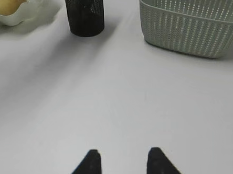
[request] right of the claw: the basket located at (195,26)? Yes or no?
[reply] Yes
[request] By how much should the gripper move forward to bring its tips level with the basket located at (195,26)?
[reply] Around 37.6 centimeters
